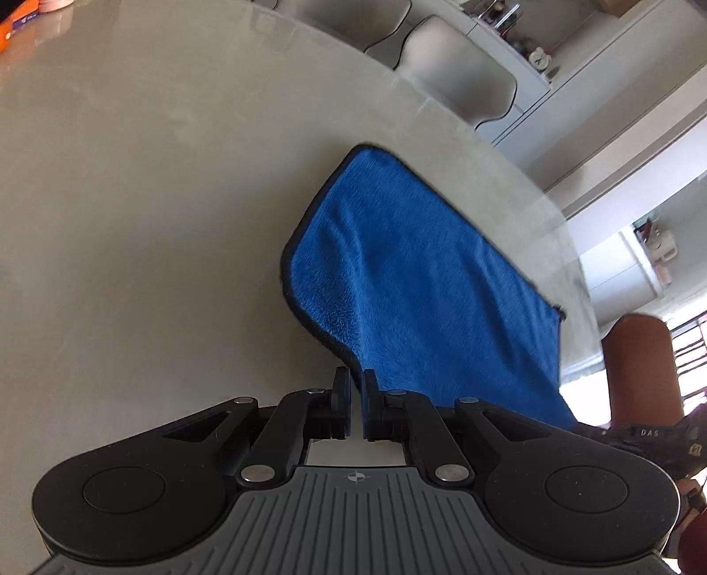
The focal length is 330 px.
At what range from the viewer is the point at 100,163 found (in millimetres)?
184

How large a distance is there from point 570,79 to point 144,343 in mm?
1608

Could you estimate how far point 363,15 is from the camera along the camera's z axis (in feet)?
2.63

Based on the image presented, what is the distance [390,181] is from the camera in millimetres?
344

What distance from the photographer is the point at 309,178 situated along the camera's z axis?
28.7 cm

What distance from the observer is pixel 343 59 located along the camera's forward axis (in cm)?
47.1

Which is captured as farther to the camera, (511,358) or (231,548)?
(511,358)

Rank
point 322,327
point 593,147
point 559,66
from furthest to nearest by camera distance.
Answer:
point 593,147 → point 559,66 → point 322,327

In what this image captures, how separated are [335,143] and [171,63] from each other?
0.23 metres

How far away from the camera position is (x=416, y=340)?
0.866ft

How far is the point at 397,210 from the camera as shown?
1.073ft

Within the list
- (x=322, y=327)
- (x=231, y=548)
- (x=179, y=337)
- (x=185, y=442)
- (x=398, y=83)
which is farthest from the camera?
(x=398, y=83)

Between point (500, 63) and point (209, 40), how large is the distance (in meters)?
1.21

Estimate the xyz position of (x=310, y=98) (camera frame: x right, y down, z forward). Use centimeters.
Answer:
(-5.7, -24.8, 35.5)

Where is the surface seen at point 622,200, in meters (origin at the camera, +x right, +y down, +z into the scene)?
(1.186, -0.435, 1.065)

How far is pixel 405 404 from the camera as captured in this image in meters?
0.09

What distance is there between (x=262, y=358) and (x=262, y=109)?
262mm

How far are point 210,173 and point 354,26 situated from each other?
1.02 meters

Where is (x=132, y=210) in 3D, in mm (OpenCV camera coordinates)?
(-158, -62, 187)

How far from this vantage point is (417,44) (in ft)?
2.85

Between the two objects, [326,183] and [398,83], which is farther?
[398,83]

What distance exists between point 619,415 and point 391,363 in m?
0.91

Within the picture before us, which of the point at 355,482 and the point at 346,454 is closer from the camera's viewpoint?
the point at 355,482
